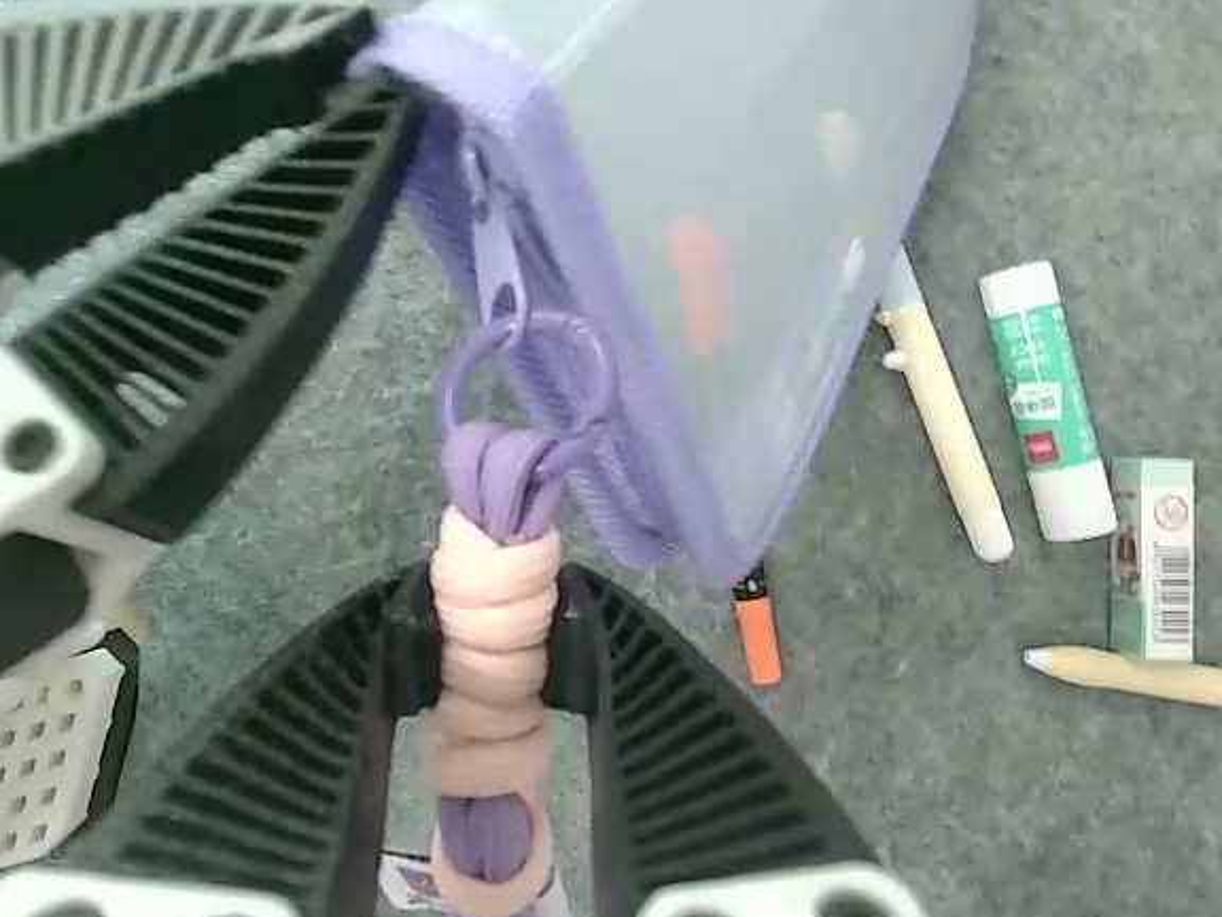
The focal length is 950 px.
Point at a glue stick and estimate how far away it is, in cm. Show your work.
Location: (1063, 465)
Edges: (1014, 269), (1082, 538)
Apparent size = √((1082 - 1014)² + (538 - 269)²) = 277 px
Real size ≈ 8.0 cm
Distance = focal length · real size / apparent size = 950 · 8.0 / 277 = 27.4 cm
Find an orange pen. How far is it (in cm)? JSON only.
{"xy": [752, 603], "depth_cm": 28.1}
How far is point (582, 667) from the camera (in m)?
0.119
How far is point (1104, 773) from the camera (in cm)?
29.0
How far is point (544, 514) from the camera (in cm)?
12.0
